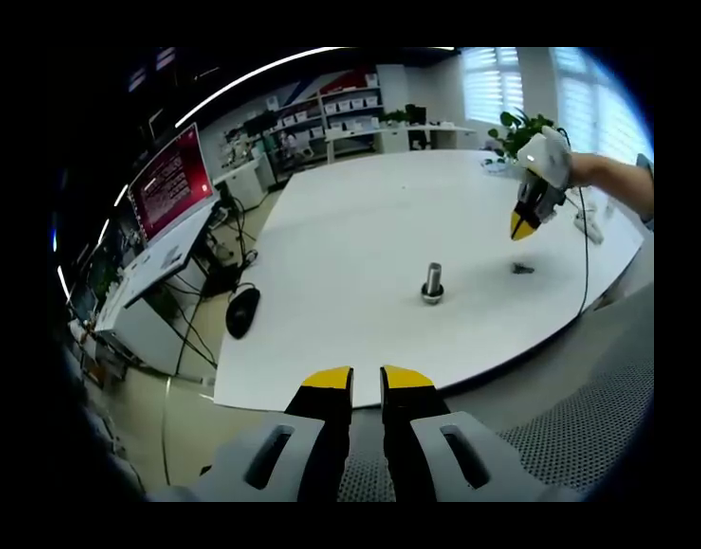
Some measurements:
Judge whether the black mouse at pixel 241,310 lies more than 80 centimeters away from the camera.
no
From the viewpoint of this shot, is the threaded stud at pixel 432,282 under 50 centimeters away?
yes
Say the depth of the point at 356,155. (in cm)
418.2 centimeters
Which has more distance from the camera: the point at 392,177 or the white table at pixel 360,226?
the point at 392,177
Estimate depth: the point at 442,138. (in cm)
318.2 centimeters
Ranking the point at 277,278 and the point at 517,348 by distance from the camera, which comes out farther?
the point at 277,278
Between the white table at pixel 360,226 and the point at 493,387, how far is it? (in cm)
44.7 centimeters
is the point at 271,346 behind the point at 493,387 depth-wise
yes
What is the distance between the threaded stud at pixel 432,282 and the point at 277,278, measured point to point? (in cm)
32.0 centimeters
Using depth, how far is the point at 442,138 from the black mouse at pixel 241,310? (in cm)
453.3 centimeters
